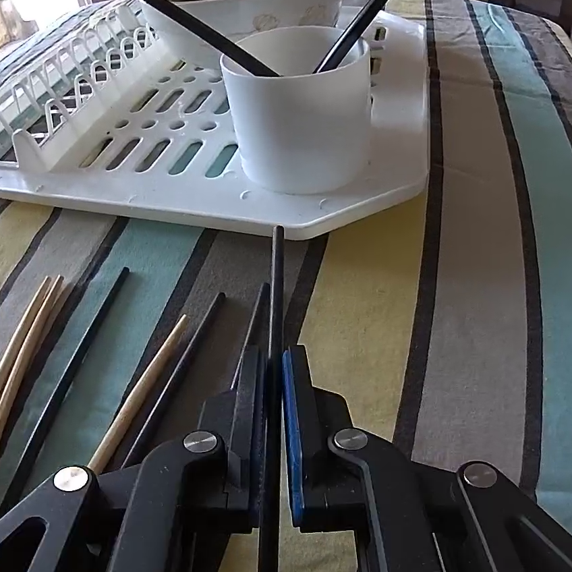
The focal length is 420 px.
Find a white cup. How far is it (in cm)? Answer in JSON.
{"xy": [299, 123], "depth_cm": 16.4}
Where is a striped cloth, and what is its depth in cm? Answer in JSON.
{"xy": [513, 318], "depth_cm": 15.4}
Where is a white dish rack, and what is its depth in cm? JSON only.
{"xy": [116, 126], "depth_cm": 26.9}
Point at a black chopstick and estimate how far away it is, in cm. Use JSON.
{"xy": [172, 11], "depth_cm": 15.5}
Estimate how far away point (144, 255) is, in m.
0.195
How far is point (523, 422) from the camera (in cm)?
12.6
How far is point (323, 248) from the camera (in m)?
0.188
